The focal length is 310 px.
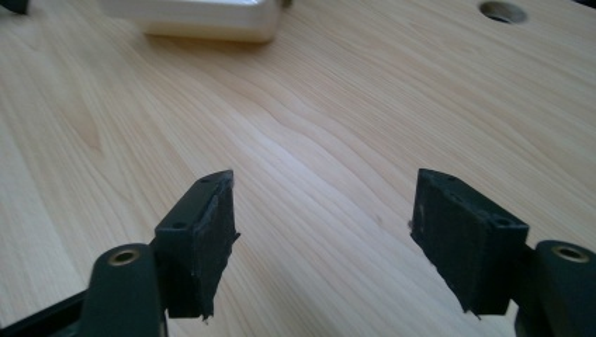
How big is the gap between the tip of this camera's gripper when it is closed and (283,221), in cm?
7.5

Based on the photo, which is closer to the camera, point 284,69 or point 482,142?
point 482,142

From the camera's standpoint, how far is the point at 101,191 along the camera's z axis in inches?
7.42

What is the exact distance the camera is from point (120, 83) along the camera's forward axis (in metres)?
0.246

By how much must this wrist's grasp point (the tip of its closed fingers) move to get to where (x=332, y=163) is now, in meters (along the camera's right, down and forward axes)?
(0.015, -0.010, 0.093)

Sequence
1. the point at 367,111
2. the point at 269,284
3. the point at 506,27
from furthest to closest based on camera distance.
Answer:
the point at 506,27
the point at 367,111
the point at 269,284

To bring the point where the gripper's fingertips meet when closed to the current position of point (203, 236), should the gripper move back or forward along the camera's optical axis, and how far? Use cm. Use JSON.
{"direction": "back", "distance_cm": 4.1}

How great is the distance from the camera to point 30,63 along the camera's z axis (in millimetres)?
257

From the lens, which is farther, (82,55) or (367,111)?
(82,55)

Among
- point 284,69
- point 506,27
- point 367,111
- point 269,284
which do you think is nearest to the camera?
point 269,284

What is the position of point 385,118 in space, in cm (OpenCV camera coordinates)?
(6.7, -3.8, 23.1)

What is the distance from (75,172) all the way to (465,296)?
223 millimetres

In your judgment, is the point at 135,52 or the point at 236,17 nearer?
the point at 236,17

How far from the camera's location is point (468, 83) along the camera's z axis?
25.8 centimetres

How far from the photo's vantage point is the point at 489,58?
28.0cm

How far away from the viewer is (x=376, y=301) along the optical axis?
0.156 meters

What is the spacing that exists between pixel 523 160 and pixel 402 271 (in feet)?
0.413

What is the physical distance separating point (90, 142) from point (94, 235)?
73mm

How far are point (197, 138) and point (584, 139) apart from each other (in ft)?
0.924

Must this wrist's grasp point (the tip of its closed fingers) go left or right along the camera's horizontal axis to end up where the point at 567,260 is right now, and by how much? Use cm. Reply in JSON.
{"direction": "right", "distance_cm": 4.7}

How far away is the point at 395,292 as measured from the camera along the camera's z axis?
6.25 inches

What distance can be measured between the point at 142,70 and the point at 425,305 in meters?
0.268

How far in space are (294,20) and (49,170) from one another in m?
0.246

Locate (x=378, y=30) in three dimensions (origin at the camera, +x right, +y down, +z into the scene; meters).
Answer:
(0.081, -0.137, 0.303)

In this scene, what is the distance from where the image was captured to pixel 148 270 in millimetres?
62

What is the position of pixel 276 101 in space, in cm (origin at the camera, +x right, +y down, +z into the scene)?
(-1.7, -5.2, 23.9)

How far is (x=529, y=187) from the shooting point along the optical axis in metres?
0.198
